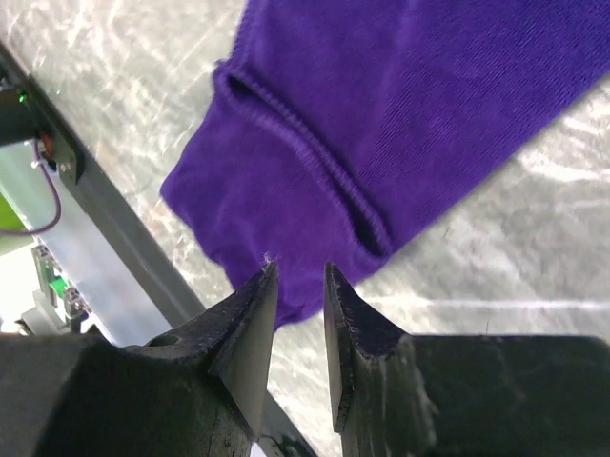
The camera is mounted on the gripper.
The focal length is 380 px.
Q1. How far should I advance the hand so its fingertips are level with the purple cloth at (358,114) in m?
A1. 0.077

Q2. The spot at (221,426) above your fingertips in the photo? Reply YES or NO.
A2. NO.

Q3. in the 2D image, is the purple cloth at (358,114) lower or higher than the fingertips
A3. Higher.

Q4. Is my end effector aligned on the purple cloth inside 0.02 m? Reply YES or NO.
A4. NO.

